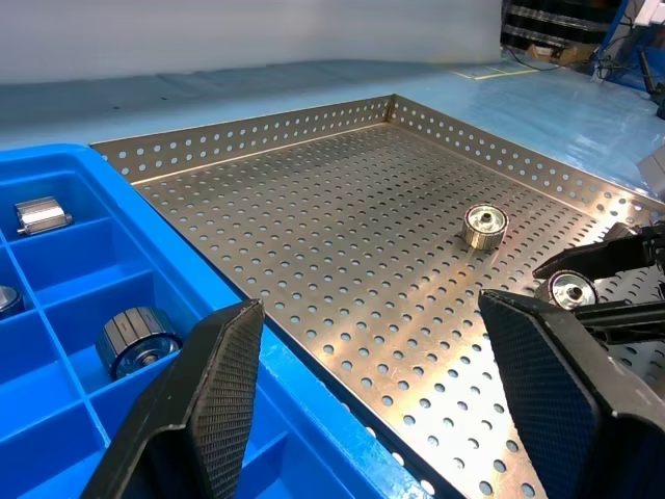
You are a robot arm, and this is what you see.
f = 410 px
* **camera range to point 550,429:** 7.3 cm
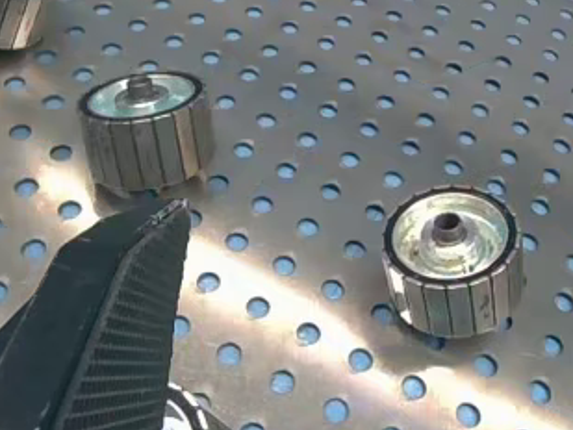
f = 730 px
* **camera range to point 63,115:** 24.8 cm
